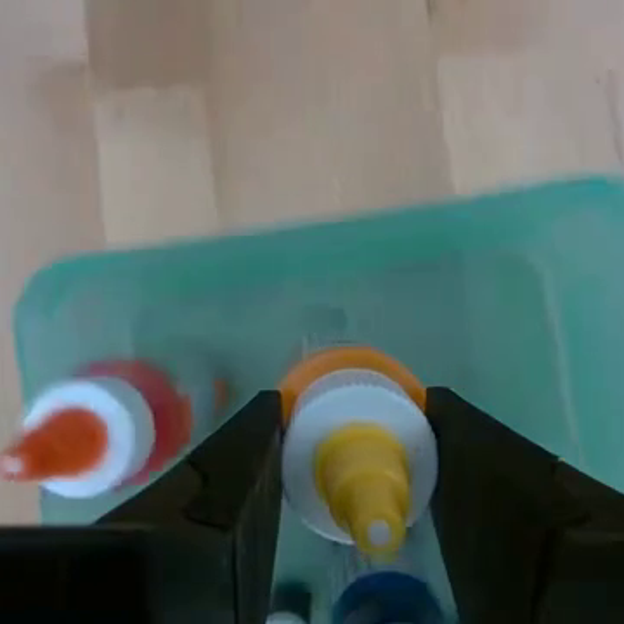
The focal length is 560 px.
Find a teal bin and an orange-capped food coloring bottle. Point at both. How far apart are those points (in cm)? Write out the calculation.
Teal bin: at (507, 286), depth ≈ 21.5 cm
Orange-capped food coloring bottle: at (111, 423), depth ≈ 12.2 cm
Offset in the image plane ≈ 12.4 cm
Depth offset = 21.5 - 12.2 = 9.3 cm
Distance = sqrt(offset in the image plane^2 + depth offset^2) = sqrt(12.4^2 + 9.3^2) = 15.5 cm
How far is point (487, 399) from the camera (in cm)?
21.3
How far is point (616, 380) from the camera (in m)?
0.211
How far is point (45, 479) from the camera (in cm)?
11.6
